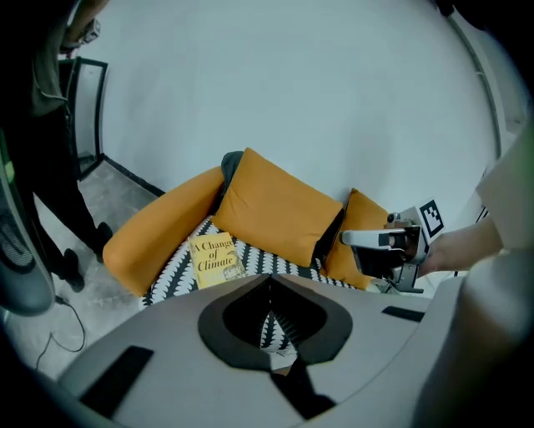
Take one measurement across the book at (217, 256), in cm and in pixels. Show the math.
True span ≈ 15.7 cm
Opposite edges: (192, 264), (237, 251)
Span in pixels = sqrt((237 - 192)^2 + (264 - 251)^2) = 47 px
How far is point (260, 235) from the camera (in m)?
0.511
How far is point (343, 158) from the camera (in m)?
0.612
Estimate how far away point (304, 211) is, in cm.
52.8
